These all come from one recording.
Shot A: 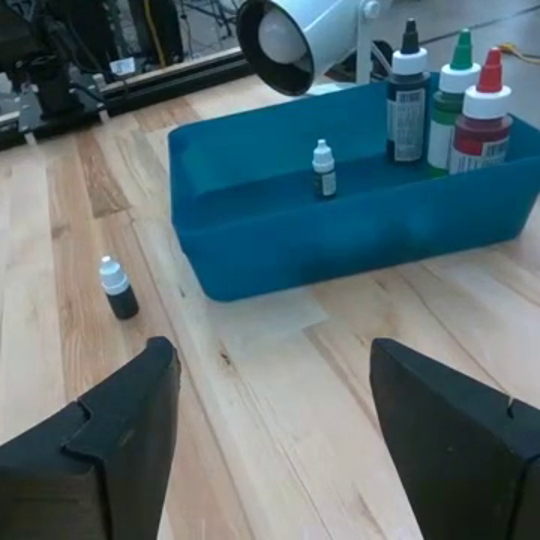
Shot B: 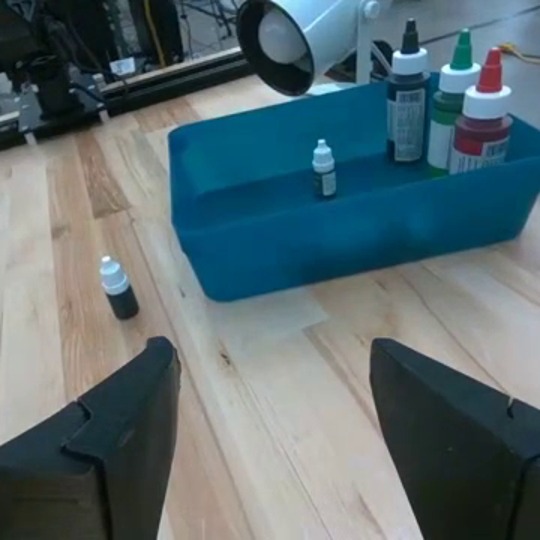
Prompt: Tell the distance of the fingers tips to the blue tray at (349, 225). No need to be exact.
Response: 22 centimeters

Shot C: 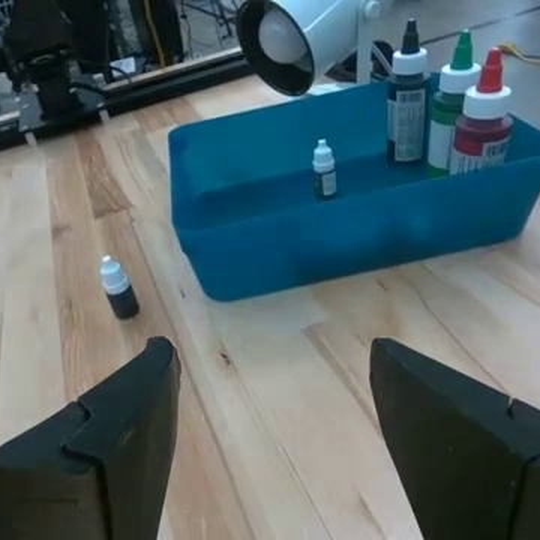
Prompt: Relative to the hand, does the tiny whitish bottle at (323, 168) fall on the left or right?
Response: right

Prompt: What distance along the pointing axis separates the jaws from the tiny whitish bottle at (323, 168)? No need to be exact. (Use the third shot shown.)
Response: 32 centimeters

